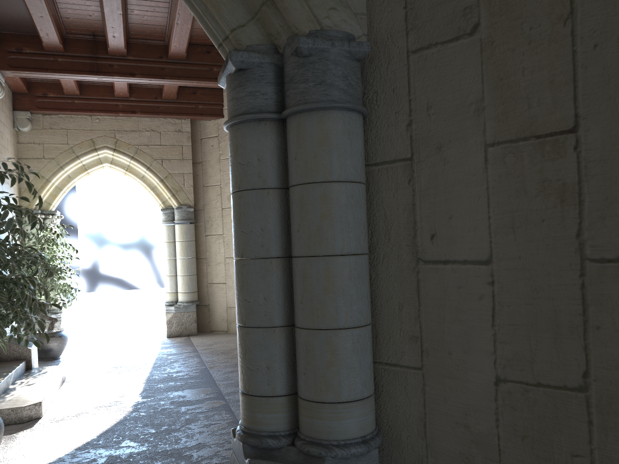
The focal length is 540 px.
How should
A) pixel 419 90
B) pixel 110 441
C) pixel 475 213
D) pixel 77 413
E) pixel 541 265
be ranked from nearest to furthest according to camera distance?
pixel 541 265 < pixel 475 213 < pixel 419 90 < pixel 110 441 < pixel 77 413

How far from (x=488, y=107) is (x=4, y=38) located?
5.26 meters

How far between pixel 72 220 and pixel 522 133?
27.3 ft

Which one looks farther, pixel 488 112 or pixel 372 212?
pixel 372 212

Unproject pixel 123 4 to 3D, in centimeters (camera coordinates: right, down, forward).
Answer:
(-153, -207, 440)

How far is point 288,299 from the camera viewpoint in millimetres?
1806

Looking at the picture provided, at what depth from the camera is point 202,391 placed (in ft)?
13.9

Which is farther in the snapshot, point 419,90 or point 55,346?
point 55,346

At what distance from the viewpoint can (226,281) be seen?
7.33 meters

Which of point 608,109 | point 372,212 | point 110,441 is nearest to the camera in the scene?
point 608,109

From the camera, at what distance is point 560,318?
56.1 inches

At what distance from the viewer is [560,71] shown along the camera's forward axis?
1.40m

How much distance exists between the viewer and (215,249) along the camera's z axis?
7.40 m

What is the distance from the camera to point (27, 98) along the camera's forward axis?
21.5 ft

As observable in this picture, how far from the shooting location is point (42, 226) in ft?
9.44

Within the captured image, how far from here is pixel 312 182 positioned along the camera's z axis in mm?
1689

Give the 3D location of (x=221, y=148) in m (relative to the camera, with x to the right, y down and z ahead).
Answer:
(-1.20, -1.47, 7.31)

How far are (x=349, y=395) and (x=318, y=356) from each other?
157 millimetres

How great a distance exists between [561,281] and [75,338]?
733 cm

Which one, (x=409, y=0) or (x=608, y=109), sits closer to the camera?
(x=608, y=109)

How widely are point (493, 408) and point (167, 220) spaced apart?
250 inches

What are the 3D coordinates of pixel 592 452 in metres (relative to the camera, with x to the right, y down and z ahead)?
(0.73, 0.51, 1.38)

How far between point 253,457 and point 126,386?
305cm
